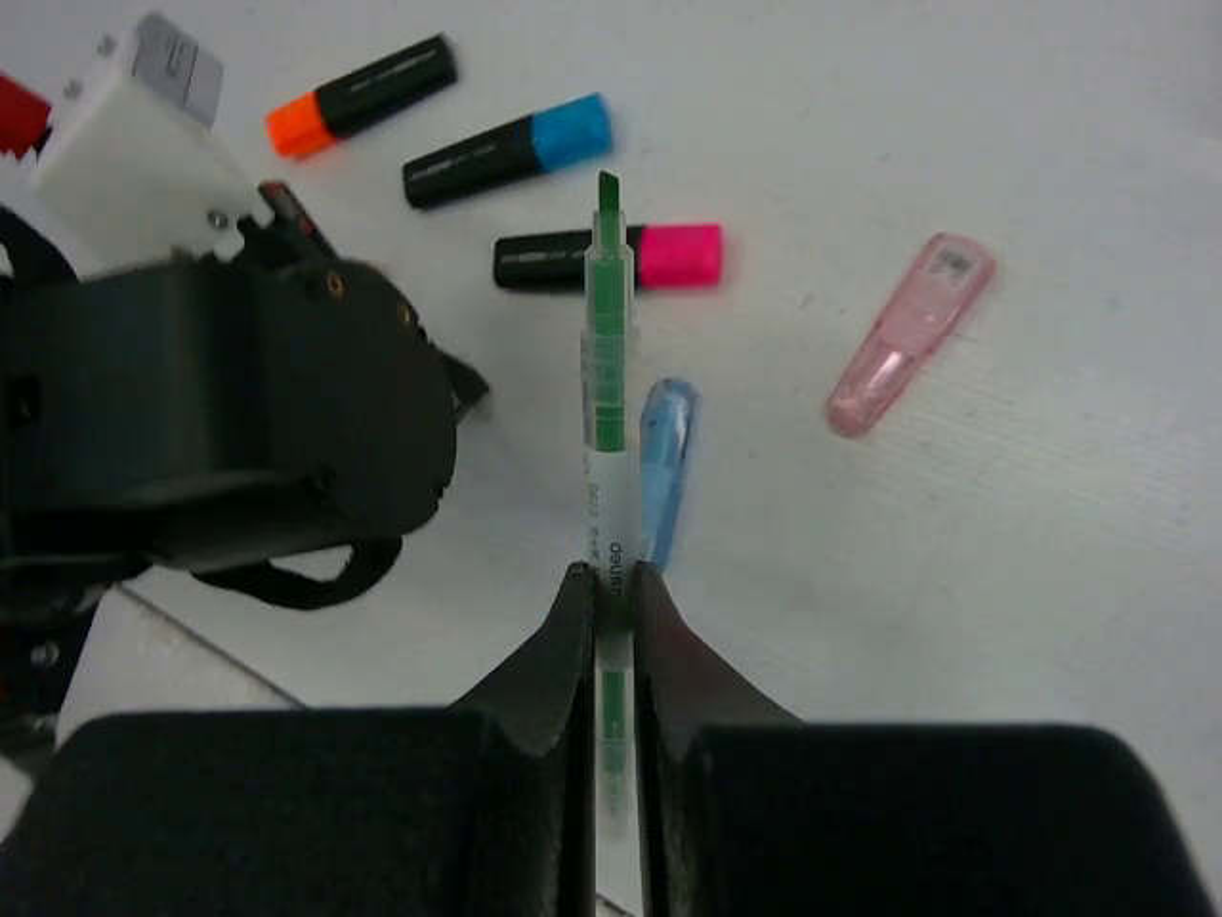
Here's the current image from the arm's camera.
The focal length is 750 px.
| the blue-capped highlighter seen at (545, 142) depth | 33 centimetres |
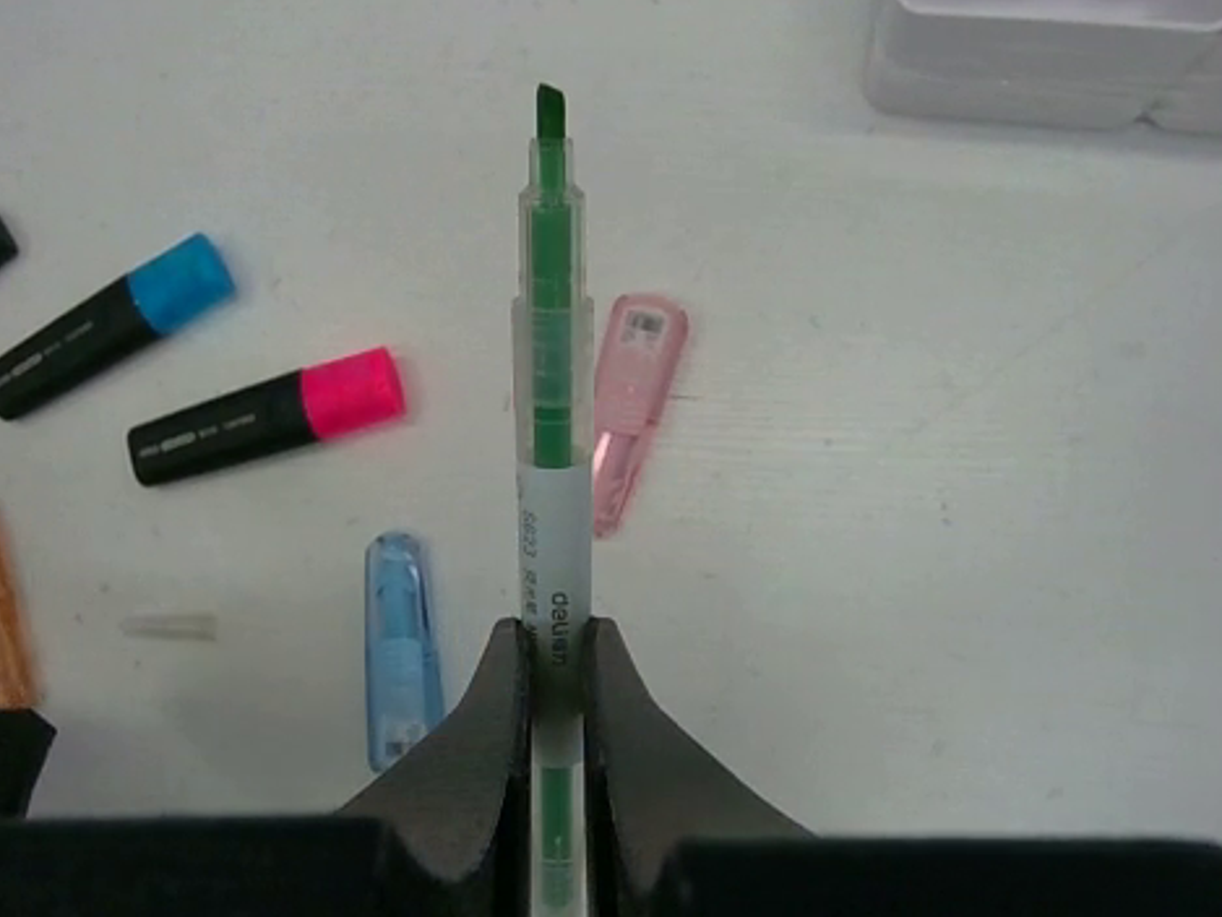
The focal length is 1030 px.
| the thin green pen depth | 12 centimetres |
